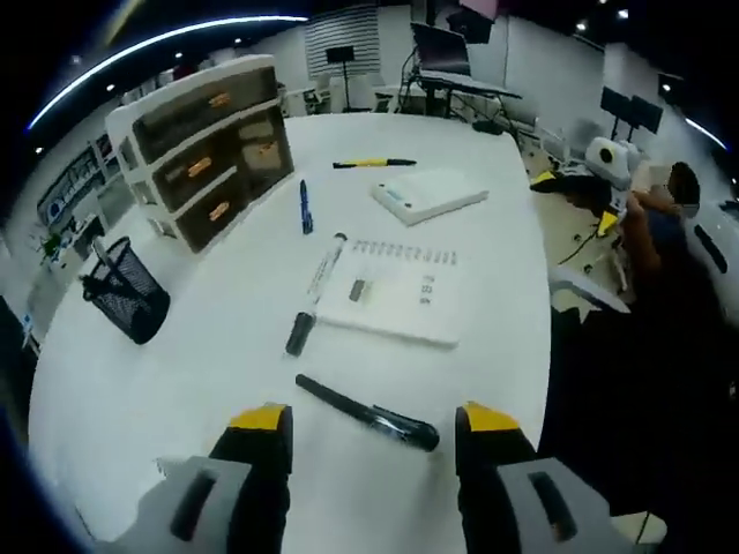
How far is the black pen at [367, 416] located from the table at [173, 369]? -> ~19.2 cm
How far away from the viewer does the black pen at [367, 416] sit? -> ~14.0 cm
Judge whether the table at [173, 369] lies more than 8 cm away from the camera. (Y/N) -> Y
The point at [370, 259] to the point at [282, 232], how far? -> ~12.8 cm
